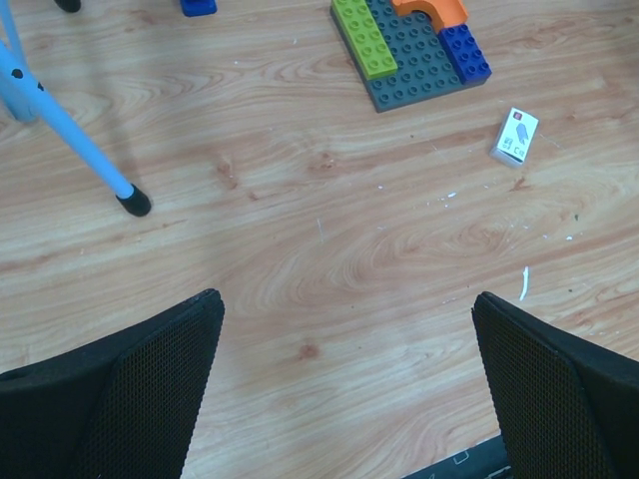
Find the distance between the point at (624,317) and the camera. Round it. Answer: 0.39 metres
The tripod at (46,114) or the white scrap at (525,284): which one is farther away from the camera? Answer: the white scrap
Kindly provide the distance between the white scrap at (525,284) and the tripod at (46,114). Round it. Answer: 0.39 metres
